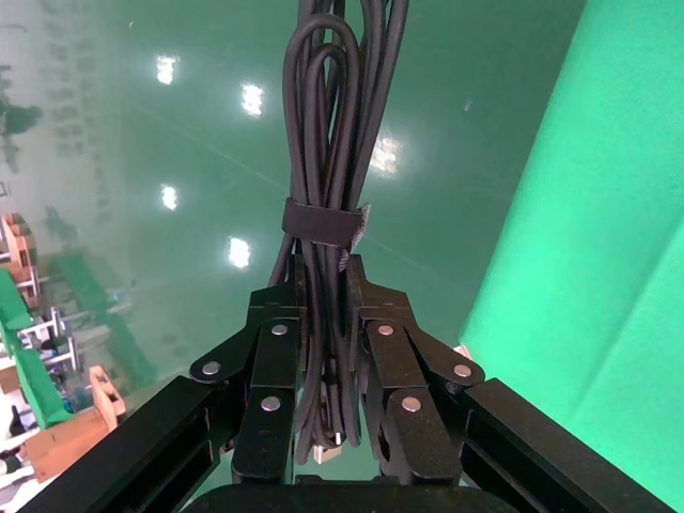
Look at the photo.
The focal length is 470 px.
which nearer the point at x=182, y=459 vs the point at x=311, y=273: The point at x=182, y=459.
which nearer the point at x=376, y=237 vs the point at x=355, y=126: The point at x=355, y=126.
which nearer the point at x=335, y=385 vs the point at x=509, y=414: The point at x=509, y=414.
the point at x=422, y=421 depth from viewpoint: 3.6 in.
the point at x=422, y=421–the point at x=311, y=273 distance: 2.6 in.
